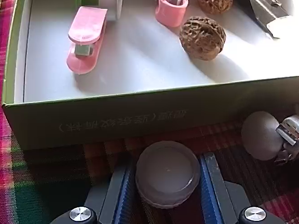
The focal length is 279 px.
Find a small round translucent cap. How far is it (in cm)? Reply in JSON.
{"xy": [167, 174], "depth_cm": 11.3}
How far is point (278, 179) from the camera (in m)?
0.140
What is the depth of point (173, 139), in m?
0.143
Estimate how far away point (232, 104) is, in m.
0.141
